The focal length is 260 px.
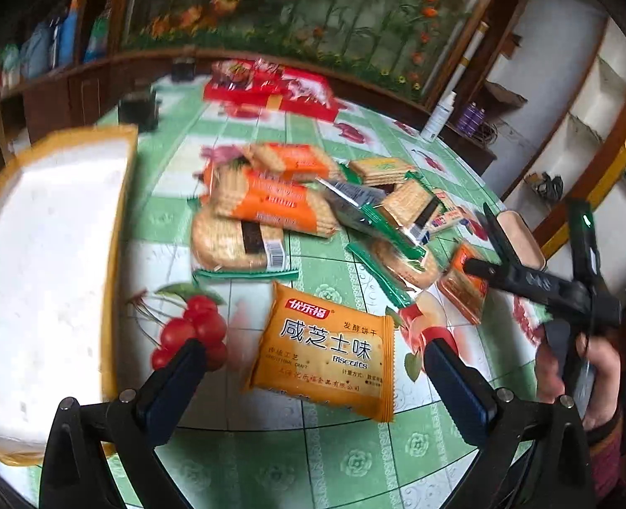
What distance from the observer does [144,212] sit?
0.642 ft

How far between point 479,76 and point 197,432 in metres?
1.913

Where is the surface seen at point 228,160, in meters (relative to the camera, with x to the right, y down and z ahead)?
(-0.101, -0.113, 0.280)

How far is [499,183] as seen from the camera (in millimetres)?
1386

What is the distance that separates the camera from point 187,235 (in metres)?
0.196

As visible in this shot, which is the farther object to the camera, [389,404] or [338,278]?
[338,278]

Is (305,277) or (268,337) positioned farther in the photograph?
(305,277)

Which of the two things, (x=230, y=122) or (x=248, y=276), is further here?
(x=230, y=122)

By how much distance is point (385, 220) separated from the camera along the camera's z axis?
0.206 metres

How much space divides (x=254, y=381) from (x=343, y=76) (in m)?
1.376

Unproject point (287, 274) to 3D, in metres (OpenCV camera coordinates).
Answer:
(-0.019, 0.015, 0.194)

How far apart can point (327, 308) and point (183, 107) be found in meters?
0.416

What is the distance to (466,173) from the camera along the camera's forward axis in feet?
1.802

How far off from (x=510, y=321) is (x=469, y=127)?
1.506 meters

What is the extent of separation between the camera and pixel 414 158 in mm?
483

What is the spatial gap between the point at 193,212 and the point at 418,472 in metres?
0.284

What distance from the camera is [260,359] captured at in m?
0.148

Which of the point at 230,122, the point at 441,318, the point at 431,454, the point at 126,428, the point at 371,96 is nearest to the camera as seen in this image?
the point at 126,428

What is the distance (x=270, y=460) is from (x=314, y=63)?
144.4 centimetres

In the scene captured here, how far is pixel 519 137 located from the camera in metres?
1.174

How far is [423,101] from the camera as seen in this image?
1255mm

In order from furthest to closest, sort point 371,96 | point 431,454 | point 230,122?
point 371,96, point 230,122, point 431,454

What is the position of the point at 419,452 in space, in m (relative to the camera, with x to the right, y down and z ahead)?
(0.079, 0.145, 0.135)
